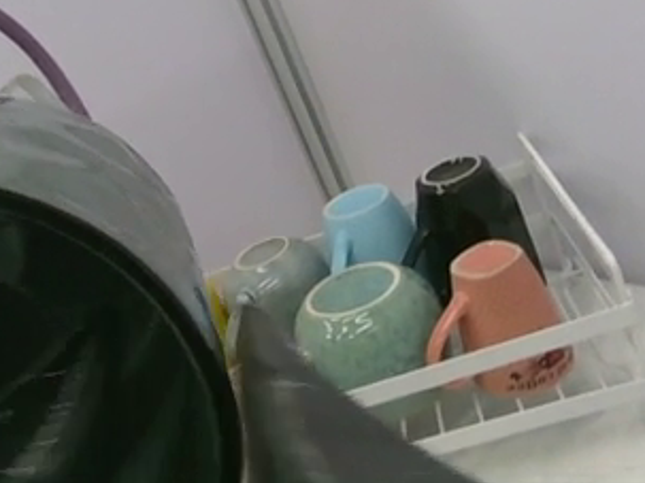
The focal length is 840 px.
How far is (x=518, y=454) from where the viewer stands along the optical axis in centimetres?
59.3

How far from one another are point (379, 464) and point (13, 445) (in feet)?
0.12

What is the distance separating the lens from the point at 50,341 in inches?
6.63

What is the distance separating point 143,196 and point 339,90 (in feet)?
2.50

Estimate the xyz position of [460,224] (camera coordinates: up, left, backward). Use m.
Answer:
(0.013, -0.100, -0.641)

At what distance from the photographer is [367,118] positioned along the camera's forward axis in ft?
2.88

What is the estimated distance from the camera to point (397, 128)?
2.796 ft

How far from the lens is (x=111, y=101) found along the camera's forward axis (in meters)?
0.81

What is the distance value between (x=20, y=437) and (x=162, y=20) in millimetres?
804

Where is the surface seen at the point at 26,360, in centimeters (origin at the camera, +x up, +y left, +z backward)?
(-2.5, 6.2, -17.0)

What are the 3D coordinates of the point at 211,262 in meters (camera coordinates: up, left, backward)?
(-0.023, 0.121, -0.901)

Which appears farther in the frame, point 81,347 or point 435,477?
point 81,347

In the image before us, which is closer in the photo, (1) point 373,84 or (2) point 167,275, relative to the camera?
(2) point 167,275

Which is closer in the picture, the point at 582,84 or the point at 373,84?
the point at 582,84

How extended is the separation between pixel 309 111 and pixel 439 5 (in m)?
0.25

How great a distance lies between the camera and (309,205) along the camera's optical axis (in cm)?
96.9

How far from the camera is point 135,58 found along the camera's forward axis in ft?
2.70

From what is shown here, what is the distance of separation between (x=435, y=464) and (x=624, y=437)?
533mm

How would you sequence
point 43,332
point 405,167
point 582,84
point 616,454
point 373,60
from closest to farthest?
1. point 43,332
2. point 616,454
3. point 582,84
4. point 373,60
5. point 405,167

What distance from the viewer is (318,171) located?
96.2 centimetres

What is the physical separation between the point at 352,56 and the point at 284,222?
0.21m

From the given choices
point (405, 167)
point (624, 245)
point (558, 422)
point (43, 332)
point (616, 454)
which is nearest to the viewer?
point (43, 332)

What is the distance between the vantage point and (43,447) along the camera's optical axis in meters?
0.08
